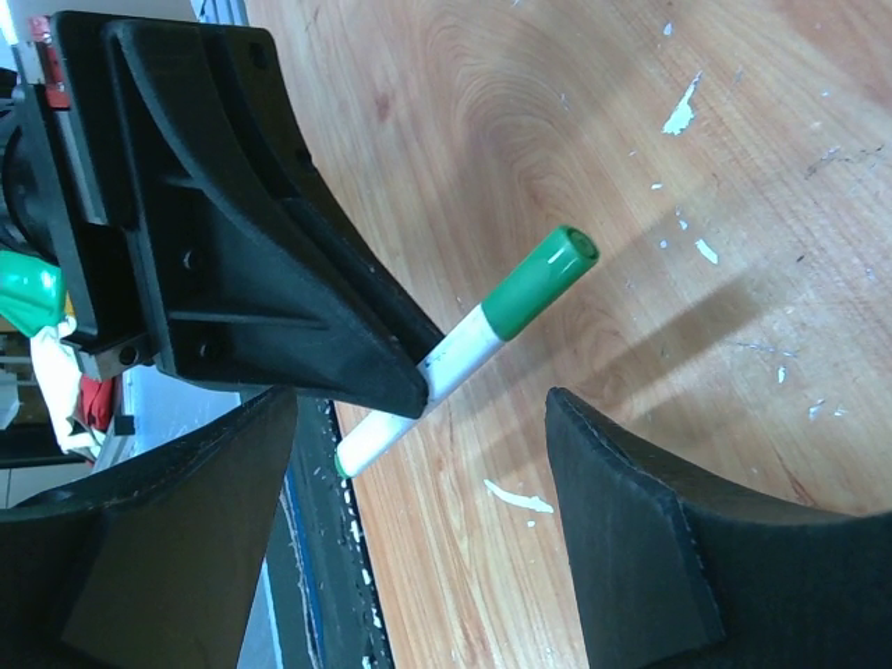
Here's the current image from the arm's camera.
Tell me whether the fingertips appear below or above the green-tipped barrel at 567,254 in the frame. below
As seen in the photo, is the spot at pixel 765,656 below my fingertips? yes
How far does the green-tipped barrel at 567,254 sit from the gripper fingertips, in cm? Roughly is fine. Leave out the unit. 6
